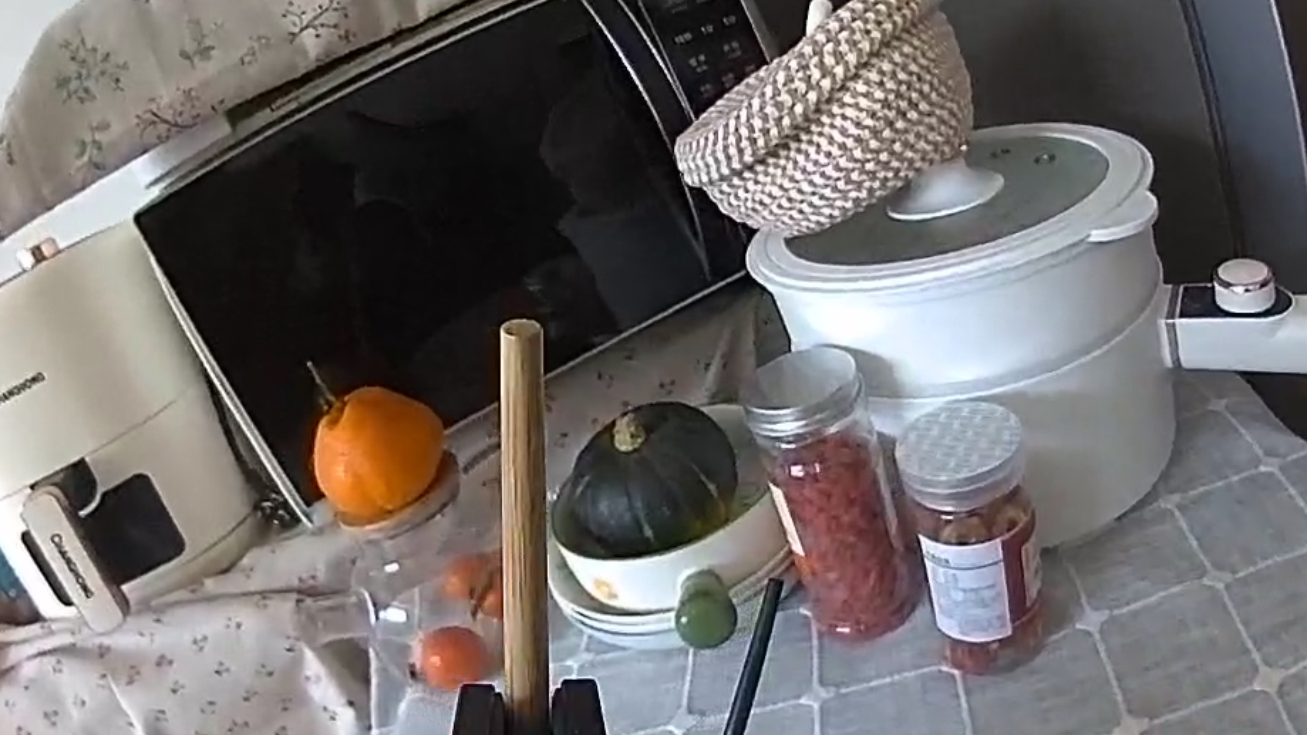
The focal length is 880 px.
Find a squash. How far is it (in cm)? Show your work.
Position in the image: (656, 476)
Opposite edges: (620, 415), (665, 550)
Span in the image = √((665 − 620)² + (550 − 415)²) = 142 px
True span ≈ 8.0 cm
Distance from the camera = focal length × true span ÷ span in the image = 880 × 8.0 ÷ 142 = 49.6 cm
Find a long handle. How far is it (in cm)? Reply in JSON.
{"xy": [522, 341], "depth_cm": 12.6}
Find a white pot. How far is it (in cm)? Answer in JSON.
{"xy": [1004, 277], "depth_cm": 32.8}
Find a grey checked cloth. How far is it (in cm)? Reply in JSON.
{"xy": [1256, 727], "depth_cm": 26.2}
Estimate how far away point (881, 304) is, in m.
0.36
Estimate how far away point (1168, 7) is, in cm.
37.4
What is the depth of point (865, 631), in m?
0.43
